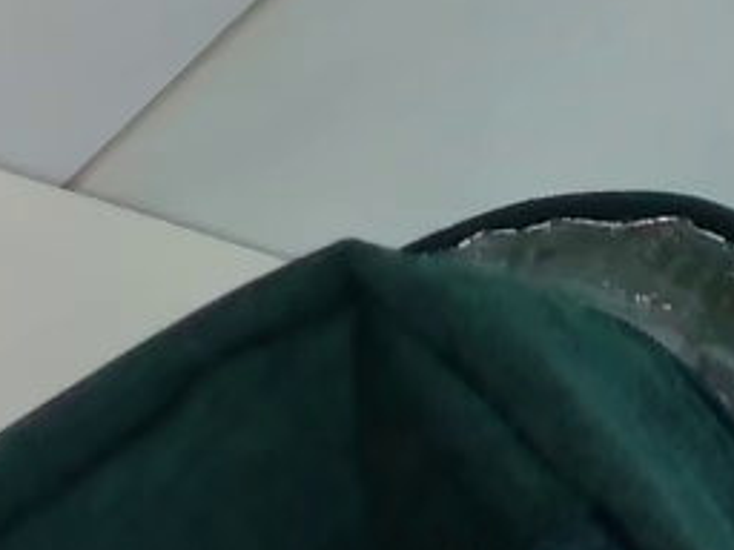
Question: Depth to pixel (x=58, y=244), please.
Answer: Roughly 461 millimetres from the viewpoint.

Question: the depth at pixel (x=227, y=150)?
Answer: Its depth is about 487 millimetres.

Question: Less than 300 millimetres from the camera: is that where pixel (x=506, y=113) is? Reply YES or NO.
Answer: NO

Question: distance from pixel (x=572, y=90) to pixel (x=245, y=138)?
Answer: 104 millimetres

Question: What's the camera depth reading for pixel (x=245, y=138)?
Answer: Approximately 485 millimetres.

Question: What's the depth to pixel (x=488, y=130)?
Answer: 526 millimetres or so.

